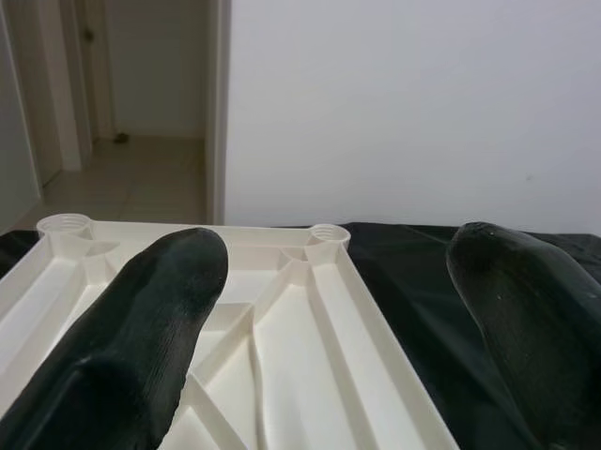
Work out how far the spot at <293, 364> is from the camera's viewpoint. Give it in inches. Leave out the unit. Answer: 12.0
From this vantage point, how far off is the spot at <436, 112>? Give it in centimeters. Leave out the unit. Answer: 51.7
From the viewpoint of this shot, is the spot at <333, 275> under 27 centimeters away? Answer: no
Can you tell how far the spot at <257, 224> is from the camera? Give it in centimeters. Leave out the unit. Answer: 51.5
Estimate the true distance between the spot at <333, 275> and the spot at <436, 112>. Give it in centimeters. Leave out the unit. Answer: 27.8
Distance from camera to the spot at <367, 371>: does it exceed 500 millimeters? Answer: no
